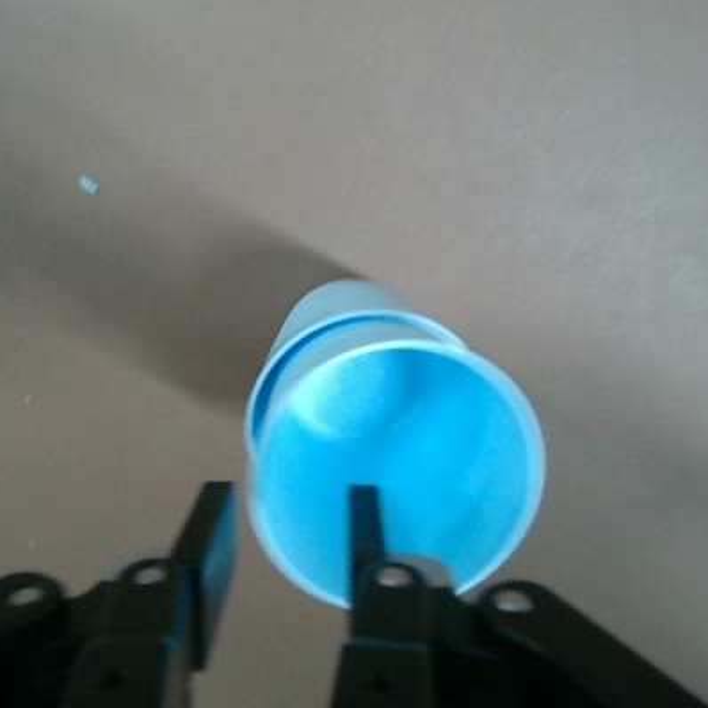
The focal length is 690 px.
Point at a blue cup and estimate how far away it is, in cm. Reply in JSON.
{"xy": [395, 470], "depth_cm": 25.8}
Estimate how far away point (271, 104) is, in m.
0.263
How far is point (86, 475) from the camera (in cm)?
29.7
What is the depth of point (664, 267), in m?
0.287
